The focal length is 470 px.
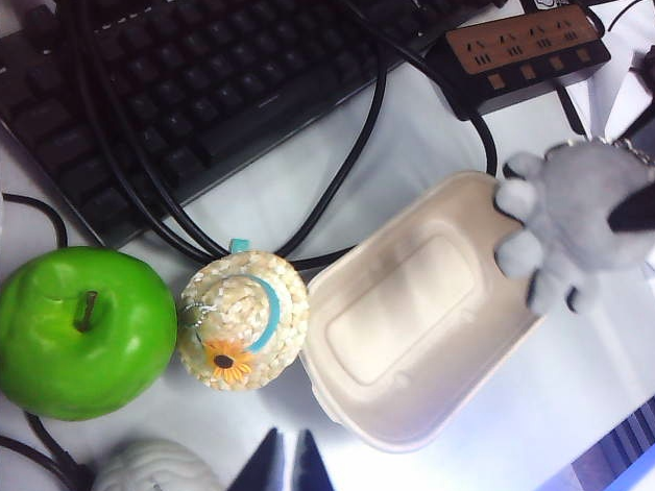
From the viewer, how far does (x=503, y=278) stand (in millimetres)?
354

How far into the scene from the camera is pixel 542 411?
35.4 cm

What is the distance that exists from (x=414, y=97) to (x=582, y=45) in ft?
0.651

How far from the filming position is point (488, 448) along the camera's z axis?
1.079ft

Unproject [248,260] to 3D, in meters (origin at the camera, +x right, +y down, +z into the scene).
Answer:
(-0.044, 0.008, 0.262)

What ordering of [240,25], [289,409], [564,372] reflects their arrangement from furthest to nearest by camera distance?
[564,372]
[240,25]
[289,409]

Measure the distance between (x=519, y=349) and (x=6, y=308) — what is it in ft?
1.086

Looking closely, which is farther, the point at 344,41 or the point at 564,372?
the point at 564,372

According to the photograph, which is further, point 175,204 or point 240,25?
point 240,25

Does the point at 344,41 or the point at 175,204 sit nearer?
the point at 175,204

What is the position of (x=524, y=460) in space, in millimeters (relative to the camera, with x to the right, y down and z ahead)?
(140, 153, 335)

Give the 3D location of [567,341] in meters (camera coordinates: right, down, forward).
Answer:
(0.195, 0.078, 0.382)

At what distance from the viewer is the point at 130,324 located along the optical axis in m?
0.210

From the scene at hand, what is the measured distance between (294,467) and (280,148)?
212mm

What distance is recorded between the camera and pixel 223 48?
0.308 metres

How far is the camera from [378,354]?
0.319m

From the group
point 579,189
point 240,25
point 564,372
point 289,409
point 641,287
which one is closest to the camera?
point 579,189

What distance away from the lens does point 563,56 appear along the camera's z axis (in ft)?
1.468

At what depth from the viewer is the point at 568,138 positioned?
462 mm

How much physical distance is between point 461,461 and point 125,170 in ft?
0.920

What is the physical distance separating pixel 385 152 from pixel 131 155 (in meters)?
0.192

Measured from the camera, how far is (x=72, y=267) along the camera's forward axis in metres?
0.208

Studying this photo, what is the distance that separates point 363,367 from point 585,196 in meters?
0.173
